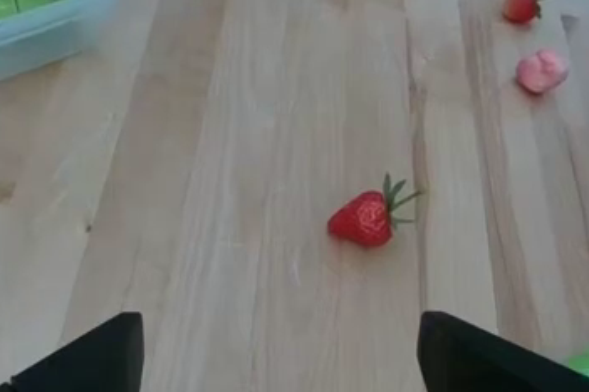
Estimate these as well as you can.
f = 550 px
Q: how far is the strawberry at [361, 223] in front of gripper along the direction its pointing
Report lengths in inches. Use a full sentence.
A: To be level with the strawberry at [361, 223], the gripper must still advance 7.4 in.
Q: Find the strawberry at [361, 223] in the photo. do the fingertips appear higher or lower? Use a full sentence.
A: In the photo, the fingertips appear lower than the strawberry at [361, 223].
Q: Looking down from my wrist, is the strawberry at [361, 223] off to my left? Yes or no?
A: No
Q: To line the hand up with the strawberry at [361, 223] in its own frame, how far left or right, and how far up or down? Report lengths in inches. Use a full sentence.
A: The in-plane displacement from the gripper axis to the strawberry at [361, 223] amounts to 2.3 in right and 1.4 in down.
